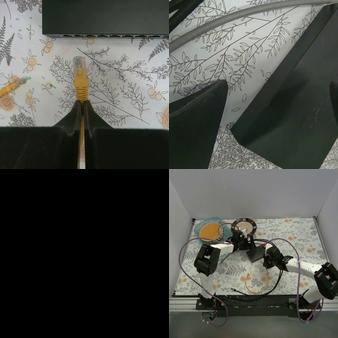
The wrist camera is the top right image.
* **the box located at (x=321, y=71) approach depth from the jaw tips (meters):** 0.025
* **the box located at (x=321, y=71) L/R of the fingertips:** right
